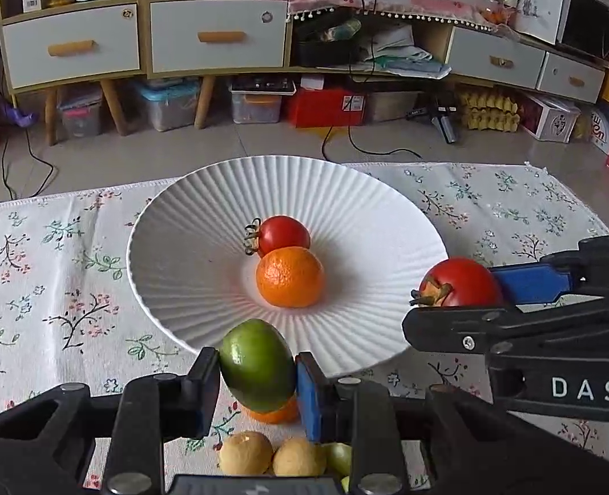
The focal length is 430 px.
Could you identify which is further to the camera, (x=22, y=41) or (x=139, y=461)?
(x=22, y=41)

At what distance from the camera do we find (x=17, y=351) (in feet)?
0.735

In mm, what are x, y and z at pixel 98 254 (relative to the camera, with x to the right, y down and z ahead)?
(-158, 5, 301)

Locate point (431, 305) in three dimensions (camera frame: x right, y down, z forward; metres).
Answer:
(0.053, 0.024, 0.171)

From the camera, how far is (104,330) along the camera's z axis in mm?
249

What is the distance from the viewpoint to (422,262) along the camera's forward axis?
0.930 ft

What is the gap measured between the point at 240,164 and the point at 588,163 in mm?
1794

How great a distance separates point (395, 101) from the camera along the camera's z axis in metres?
1.325

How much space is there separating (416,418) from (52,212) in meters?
0.351

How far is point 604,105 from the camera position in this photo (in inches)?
61.85

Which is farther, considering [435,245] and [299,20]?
[299,20]

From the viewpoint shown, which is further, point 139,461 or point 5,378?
point 5,378

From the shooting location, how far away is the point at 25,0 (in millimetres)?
765

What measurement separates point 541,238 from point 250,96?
3.188ft

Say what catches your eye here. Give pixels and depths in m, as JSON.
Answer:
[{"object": "loose fruits", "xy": [247, 453], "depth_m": 0.186}, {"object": "white plate", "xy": [184, 283], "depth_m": 0.257}, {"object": "small tomato", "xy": [283, 234], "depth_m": 0.285}, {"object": "floral tabletop", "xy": [1, 283], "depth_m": 0.263}, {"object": "green fruit", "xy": [258, 366], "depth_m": 0.138}, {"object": "orange", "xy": [290, 277], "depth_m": 0.252}]

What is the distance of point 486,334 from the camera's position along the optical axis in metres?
0.131

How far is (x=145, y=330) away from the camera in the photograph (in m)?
0.256

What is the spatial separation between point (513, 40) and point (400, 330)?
1.448 m
